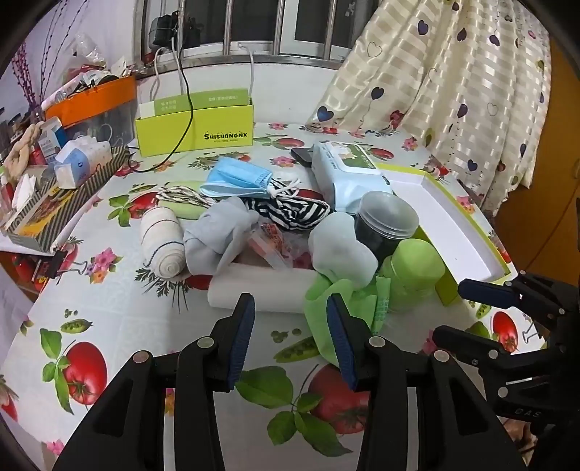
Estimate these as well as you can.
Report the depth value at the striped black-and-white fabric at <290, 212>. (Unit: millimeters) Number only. 248
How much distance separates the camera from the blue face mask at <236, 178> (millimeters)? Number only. 233
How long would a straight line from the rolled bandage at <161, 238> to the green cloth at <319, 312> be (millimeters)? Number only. 155
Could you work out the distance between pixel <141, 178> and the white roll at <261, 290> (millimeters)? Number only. 339
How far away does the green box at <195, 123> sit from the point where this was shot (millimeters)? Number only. 392
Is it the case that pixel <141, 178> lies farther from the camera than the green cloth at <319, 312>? yes
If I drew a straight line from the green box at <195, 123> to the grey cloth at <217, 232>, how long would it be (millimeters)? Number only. 346
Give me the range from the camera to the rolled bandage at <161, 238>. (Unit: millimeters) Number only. 186
